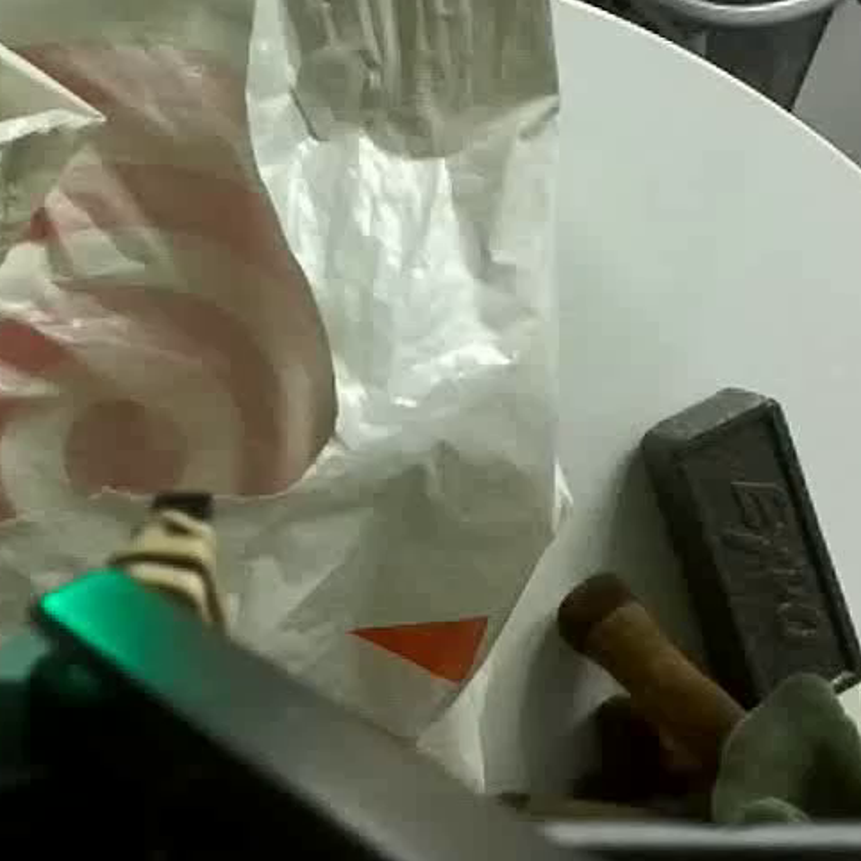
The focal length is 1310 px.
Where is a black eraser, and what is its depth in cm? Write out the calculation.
Position in the image: (743, 549)
Edges: (679, 566), (817, 522)
Apparent size = √((817 − 679)² + (566 − 522)²) = 145 px
Physical size ≈ 5.6 cm
Distance from the camera = focal length × physical size ÷ apparent size = 1310 × 5.6 ÷ 145 = 50.6 cm
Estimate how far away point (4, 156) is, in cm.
35.5
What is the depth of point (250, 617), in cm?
30.5
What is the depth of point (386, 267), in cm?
32.7
